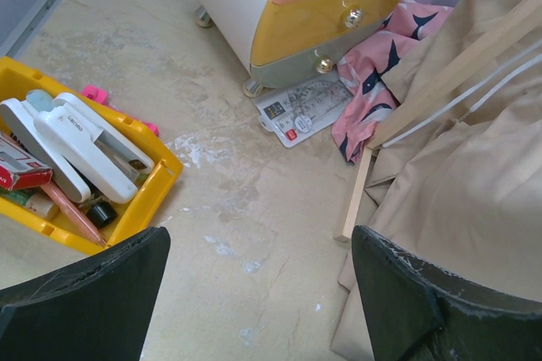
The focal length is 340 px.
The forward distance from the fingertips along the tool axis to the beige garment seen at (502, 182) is 2.8 inches.
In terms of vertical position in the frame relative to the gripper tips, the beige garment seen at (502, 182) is further up.
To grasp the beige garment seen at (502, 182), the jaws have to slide right.
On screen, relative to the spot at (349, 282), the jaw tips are higher.
